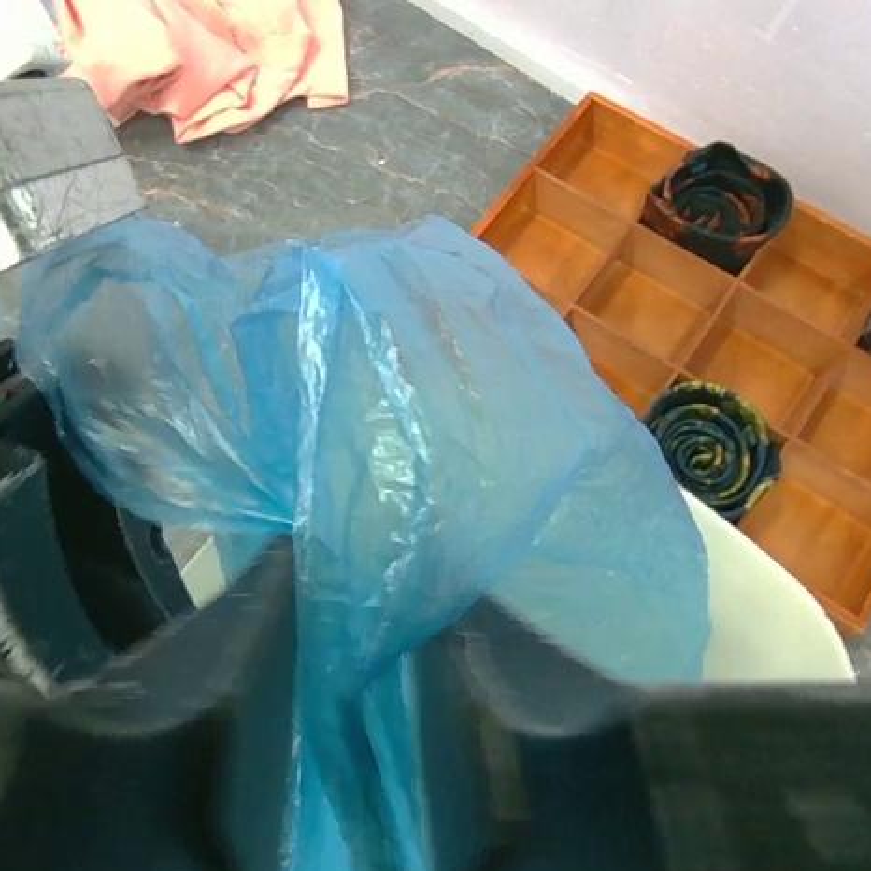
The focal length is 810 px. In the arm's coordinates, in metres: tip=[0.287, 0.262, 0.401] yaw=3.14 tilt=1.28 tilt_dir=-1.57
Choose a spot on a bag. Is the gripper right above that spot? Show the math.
Bag: at (397, 410)
Spot straight below the gripper: (353, 542)
Error right in the image ≈ 0.007 m
Error up in the image ≈ 0.009 m
Image right, in the arm's axes = (cos(yaw), sin(yaw)) = (cos(3.14), sin(3.14)) = (-1.000, 0.002)
Image up, in the arm's axes = (-sin(yaw), cos(yaw)) = (-0.002, -1.000)
Move = error right × image right + error up × image up = 0.007 × (-1.000, 0.002) + 0.009 × (-0.002, -1.000) = (-0.007, -0.009) m
Goal = tip + move = (0.287, 0.262) + (-0.007, -0.009) = (0.280, 0.253) m
Length of the move = √((-0.007)² + (-0.009)²) = 0.011 m
Lined up (within 0.02 m)? 0.011 < 0.02, so yes
